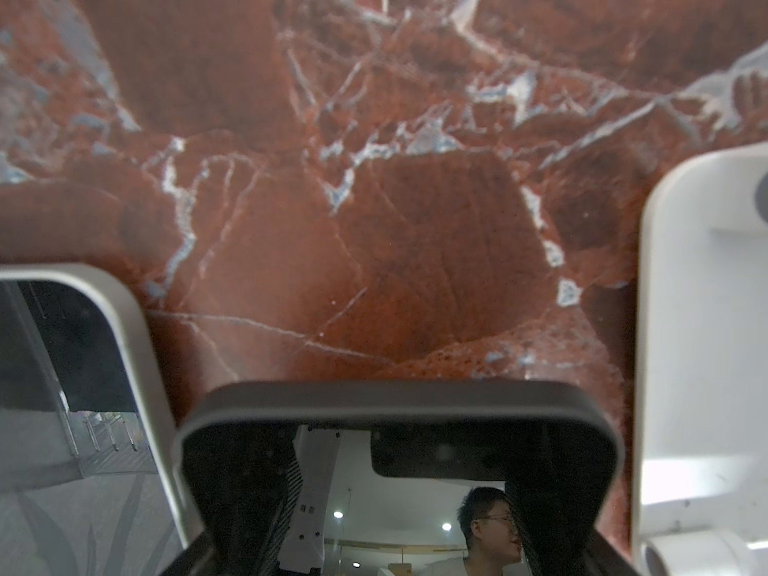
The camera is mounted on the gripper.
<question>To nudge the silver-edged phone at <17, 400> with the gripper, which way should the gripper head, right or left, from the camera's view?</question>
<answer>Left.</answer>
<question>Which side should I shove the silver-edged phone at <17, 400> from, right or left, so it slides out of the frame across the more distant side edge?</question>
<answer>Left.</answer>
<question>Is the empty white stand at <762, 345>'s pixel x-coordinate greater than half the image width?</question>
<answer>Yes.</answer>
